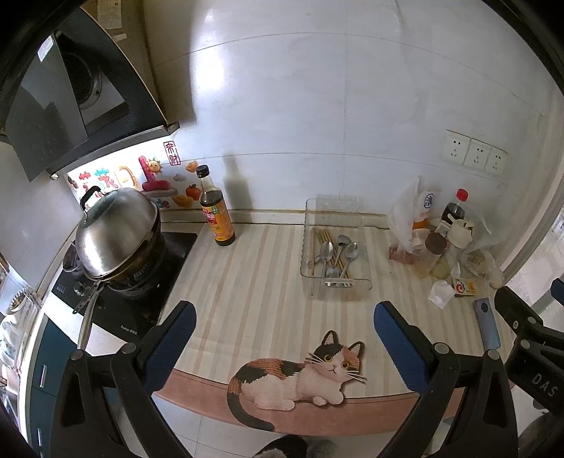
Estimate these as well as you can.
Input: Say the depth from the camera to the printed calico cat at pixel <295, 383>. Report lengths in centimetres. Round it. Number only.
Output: 35
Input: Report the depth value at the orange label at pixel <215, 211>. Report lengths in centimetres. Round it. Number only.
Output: 52
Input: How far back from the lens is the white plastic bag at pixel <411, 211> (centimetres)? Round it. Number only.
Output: 46
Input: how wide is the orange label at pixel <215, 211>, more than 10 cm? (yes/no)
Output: No.
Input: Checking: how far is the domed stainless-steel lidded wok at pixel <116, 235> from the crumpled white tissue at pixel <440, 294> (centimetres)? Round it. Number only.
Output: 80
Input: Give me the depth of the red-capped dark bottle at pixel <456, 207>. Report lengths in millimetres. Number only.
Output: 400
